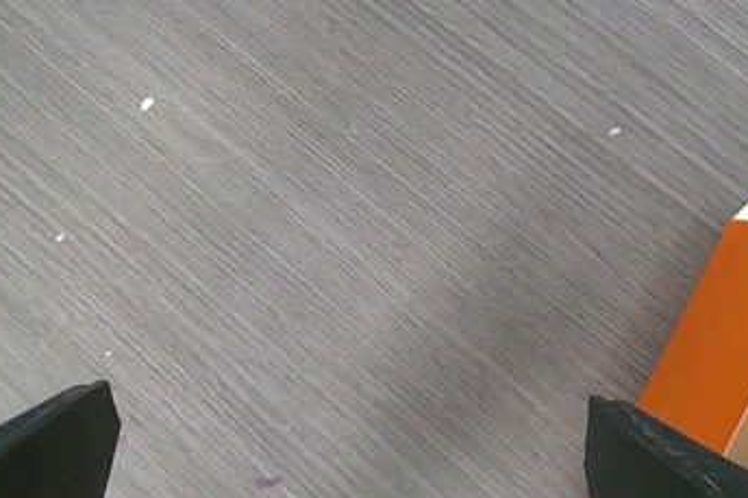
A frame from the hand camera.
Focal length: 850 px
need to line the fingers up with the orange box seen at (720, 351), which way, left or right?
Right
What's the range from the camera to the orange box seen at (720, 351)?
9.1 in
